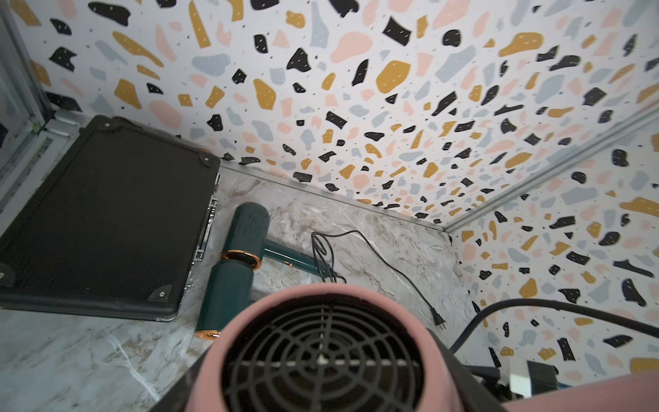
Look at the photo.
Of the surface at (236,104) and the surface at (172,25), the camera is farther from the surface at (236,104).
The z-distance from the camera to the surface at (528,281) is 72.4 centimeters.
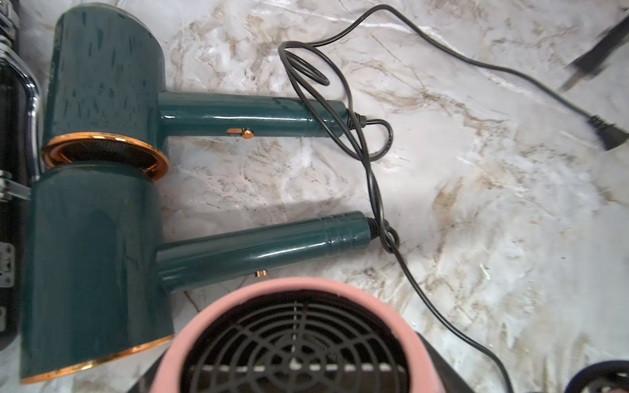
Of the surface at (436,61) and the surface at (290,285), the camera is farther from the surface at (436,61).
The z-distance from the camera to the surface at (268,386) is 6.8 centimeters.
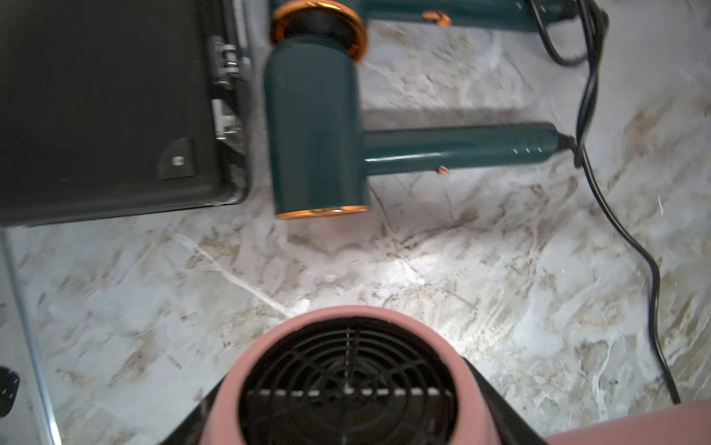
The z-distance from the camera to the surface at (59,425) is 23.9 centimeters.
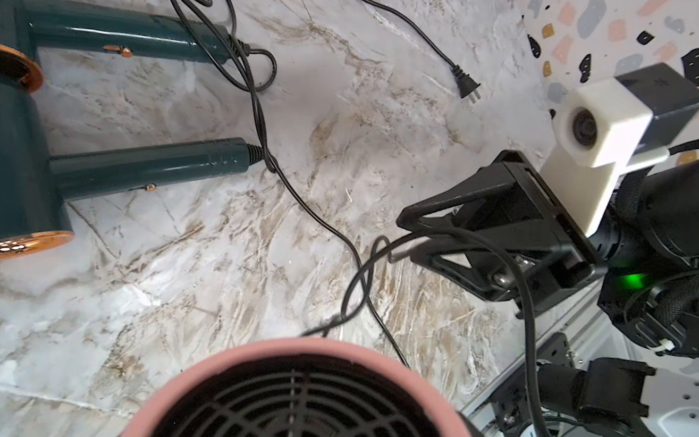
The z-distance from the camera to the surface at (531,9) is 74.8 centimeters.
